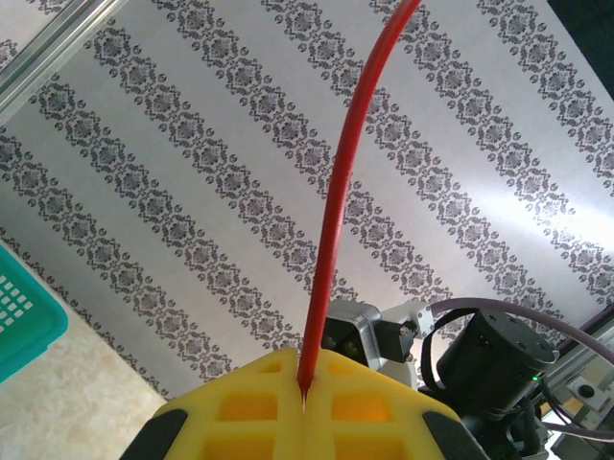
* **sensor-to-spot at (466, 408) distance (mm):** 267
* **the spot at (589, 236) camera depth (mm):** 694
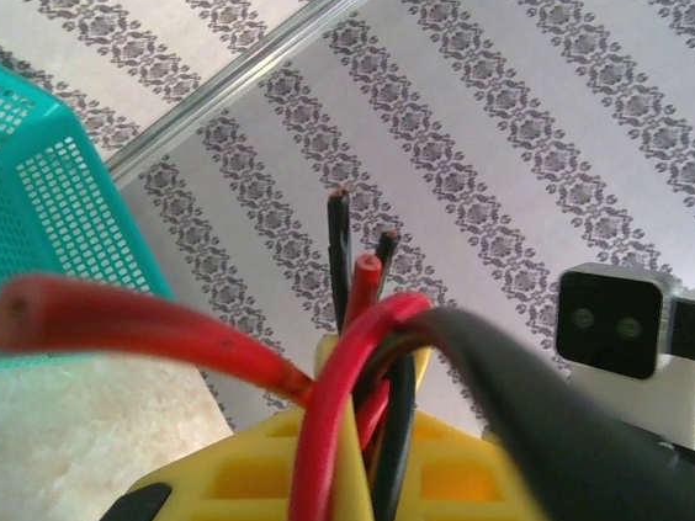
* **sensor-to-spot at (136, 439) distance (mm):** 533
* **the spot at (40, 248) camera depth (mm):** 566
